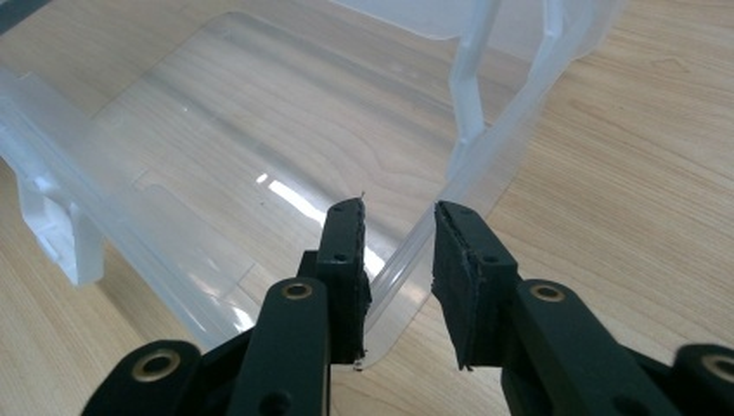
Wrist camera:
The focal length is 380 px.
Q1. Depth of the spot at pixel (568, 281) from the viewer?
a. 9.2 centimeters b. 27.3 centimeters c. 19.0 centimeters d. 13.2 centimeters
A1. c

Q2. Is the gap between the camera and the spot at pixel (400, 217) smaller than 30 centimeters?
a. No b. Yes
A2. b

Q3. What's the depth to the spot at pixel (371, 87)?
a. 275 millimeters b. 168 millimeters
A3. a

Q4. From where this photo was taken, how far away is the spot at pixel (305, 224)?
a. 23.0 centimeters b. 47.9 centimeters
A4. a

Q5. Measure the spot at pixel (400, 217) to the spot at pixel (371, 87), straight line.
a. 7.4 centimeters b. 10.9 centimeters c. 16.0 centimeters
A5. b

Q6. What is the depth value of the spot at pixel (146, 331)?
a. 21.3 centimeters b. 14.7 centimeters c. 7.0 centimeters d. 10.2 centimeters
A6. a

